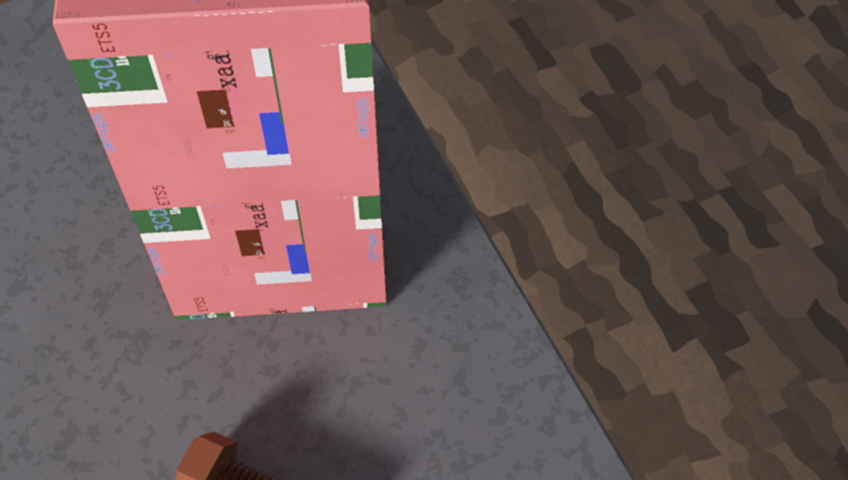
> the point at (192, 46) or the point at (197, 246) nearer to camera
the point at (192, 46)
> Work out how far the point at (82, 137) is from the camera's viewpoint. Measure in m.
approx. 0.502 metres
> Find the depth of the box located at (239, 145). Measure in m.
approx. 0.356 metres
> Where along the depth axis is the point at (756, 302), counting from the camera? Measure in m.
approx. 1.305 metres
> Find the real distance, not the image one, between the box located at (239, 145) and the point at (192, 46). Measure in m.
approx. 0.049 metres
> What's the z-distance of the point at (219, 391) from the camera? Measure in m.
approx. 0.441 metres
